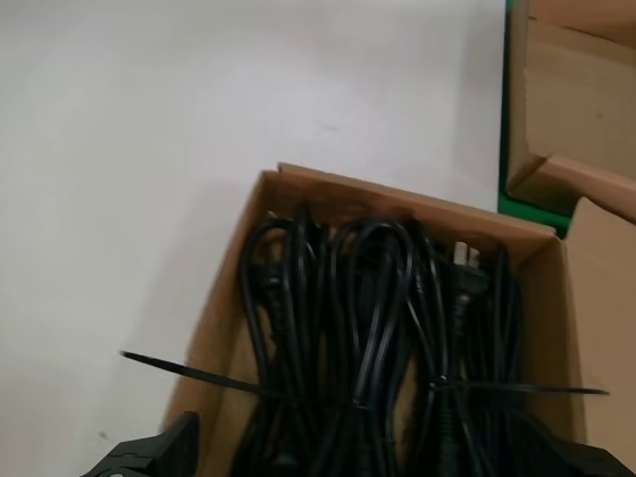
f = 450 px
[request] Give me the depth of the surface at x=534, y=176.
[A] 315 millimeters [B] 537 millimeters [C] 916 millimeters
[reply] A
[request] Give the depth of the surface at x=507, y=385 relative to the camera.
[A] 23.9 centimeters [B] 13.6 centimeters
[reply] A
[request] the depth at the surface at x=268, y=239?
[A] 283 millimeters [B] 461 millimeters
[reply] A
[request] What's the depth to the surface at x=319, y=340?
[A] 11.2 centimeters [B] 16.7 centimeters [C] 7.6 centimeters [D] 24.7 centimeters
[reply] D
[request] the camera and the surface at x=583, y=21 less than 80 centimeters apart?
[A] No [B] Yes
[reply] B
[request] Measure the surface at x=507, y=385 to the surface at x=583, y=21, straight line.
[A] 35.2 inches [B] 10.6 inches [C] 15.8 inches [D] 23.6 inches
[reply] C
